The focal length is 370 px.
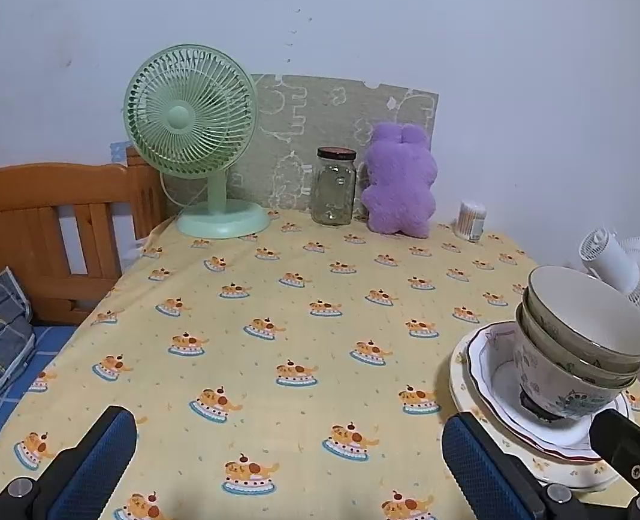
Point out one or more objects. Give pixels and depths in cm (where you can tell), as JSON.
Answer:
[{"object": "green desk fan", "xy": [194, 138], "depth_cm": 49.2}, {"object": "purple plush toy", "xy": [401, 180], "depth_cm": 65.0}, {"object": "small cotton-swab container", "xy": [473, 220], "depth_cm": 68.6}, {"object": "glass jar", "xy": [333, 186]}, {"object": "wooden bed headboard", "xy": [32, 221], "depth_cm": 72.0}]

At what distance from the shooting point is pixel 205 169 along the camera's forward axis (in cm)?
54.3

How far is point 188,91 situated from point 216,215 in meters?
0.244

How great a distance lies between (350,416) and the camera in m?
0.285

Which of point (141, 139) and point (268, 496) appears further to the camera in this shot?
point (141, 139)

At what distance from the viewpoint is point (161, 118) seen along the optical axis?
0.476m

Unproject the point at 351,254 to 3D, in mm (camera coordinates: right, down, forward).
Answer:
(50, -8, 579)

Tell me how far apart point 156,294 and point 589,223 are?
3.296ft

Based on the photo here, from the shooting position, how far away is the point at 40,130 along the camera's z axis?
65.5cm

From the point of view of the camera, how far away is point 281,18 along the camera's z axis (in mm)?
608

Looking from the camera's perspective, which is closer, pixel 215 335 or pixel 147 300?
pixel 215 335

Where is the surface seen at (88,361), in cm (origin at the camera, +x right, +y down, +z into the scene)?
(-22.7, 9.6, 30.1)

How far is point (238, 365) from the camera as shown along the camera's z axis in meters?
0.328

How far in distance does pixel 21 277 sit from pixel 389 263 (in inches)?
37.80

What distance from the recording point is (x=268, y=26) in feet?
2.019

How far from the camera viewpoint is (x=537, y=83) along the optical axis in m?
0.654

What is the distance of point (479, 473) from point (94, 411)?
0.296 metres

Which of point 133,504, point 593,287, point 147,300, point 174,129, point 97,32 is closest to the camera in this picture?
point 133,504
